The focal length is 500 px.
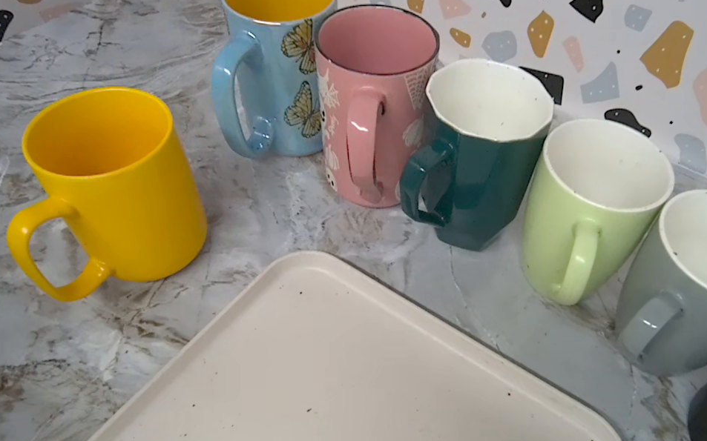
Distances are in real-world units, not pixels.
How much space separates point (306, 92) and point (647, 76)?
32.5 cm

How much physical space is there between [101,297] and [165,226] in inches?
2.91

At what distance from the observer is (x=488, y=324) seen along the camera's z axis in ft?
1.129

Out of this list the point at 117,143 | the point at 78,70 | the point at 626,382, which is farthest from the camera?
the point at 78,70

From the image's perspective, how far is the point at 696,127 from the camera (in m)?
0.460

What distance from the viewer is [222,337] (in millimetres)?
341

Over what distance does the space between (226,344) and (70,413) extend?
94 millimetres

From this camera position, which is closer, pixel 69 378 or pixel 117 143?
pixel 69 378

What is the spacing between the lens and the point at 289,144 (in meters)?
0.451

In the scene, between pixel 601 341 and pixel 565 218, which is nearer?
pixel 565 218

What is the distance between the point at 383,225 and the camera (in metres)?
0.411

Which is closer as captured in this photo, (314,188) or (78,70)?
(314,188)

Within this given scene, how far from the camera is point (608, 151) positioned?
1.083 feet

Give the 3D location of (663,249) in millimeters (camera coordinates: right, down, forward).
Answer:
(172, 15, 256)

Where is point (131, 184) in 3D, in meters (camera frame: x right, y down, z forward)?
(-0.125, -0.017, 0.315)

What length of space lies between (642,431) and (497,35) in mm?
402

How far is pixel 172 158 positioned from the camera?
0.334m

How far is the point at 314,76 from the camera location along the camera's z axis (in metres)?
0.414

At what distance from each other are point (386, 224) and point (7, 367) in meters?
0.267

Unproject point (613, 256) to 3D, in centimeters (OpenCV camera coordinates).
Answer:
(16.6, 2.1, 29.8)

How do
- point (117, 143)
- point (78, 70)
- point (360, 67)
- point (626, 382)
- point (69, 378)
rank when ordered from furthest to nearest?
1. point (78, 70)
2. point (360, 67)
3. point (117, 143)
4. point (69, 378)
5. point (626, 382)

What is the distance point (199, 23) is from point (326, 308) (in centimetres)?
40.1

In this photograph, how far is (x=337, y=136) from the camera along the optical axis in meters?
0.382
